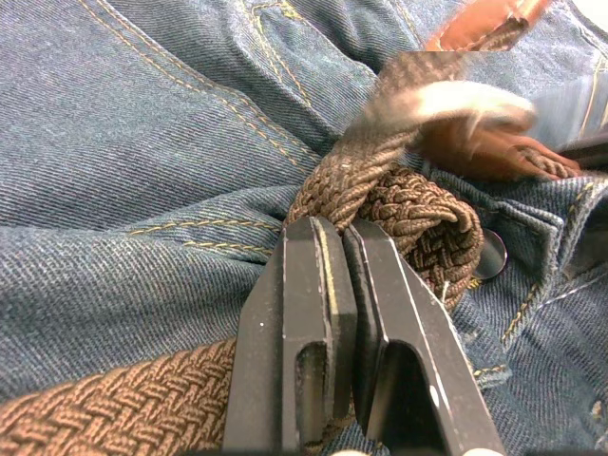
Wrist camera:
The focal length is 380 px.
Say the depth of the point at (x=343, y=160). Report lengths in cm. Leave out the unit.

9.2

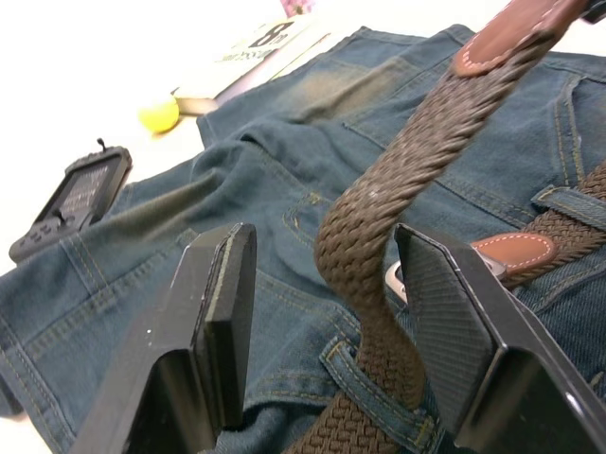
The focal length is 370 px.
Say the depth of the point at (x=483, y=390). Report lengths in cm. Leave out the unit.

6.1

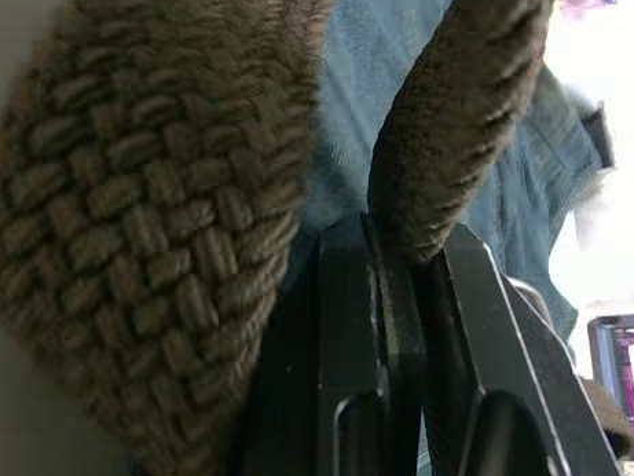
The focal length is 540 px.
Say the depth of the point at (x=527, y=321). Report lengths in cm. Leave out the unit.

6.3

